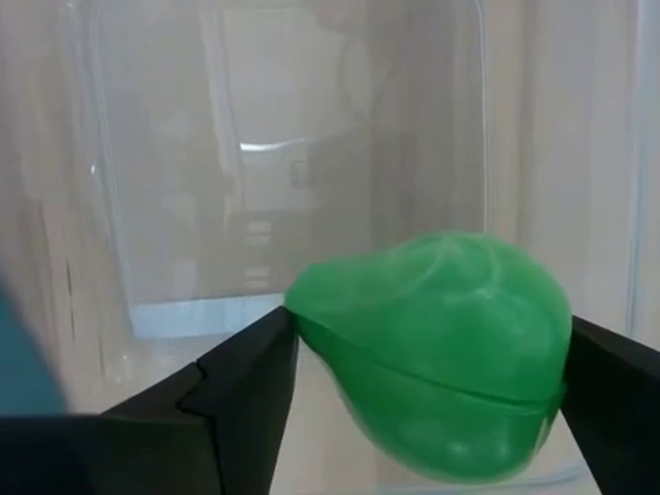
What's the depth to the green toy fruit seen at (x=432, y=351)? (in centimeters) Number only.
7.6

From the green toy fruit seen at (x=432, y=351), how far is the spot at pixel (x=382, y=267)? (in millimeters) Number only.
19

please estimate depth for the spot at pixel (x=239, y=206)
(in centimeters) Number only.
14.9

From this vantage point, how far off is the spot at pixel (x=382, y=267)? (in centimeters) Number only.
8.7

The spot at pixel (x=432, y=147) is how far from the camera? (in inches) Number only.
5.6

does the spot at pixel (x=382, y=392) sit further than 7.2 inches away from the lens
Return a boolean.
False

